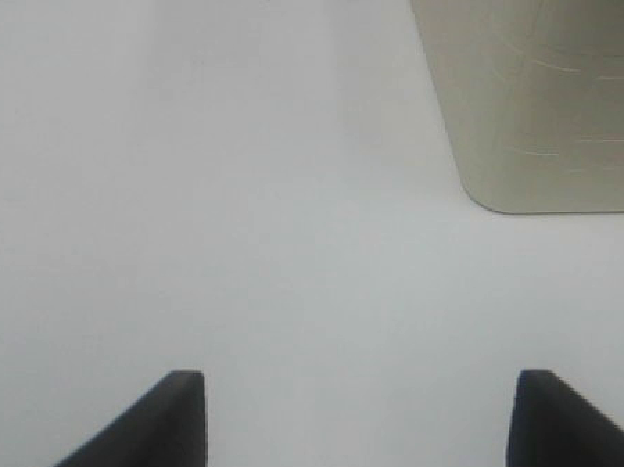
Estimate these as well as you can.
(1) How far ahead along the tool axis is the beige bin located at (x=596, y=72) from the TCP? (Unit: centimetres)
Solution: Approx. 28.4 cm
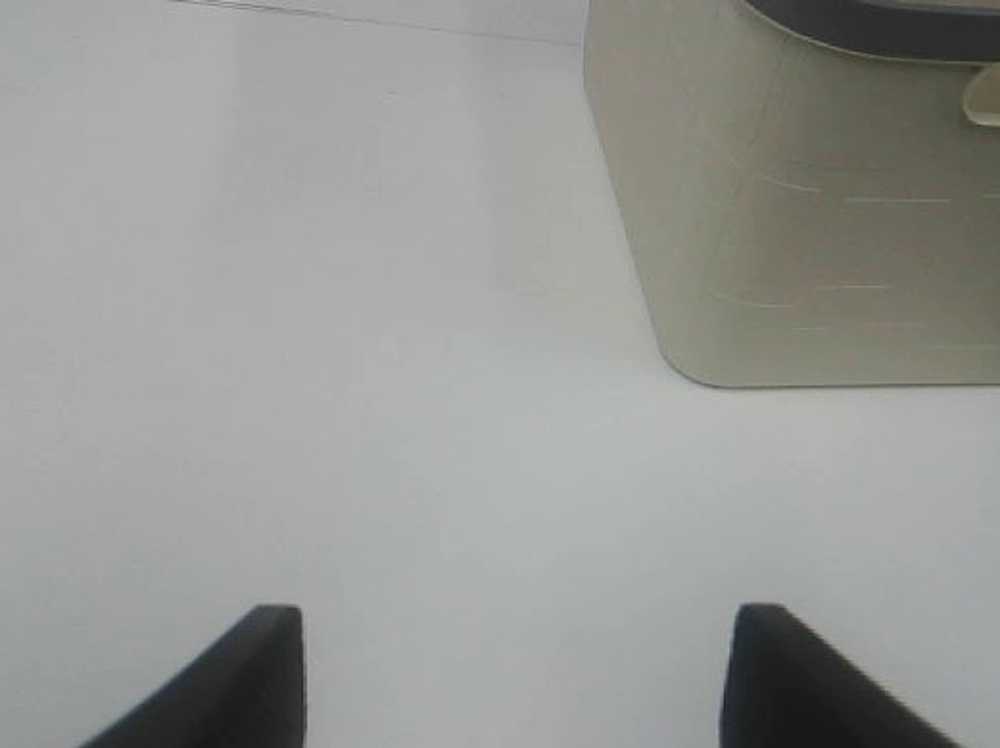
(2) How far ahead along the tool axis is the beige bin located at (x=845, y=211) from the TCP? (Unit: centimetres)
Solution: Approx. 29.0 cm
